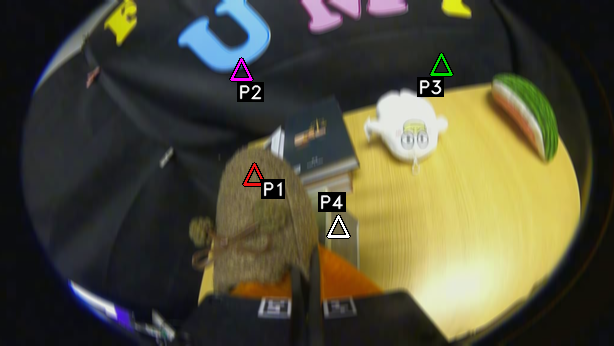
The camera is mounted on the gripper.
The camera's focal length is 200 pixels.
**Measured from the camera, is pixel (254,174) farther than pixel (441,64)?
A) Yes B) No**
B) No

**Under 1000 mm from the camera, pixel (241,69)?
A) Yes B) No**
A) Yes

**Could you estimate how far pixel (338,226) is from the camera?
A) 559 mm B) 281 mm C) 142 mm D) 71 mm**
B) 281 mm

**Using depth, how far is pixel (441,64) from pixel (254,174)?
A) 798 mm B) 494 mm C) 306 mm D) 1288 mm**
A) 798 mm

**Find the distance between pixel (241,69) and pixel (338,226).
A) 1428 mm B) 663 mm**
B) 663 mm

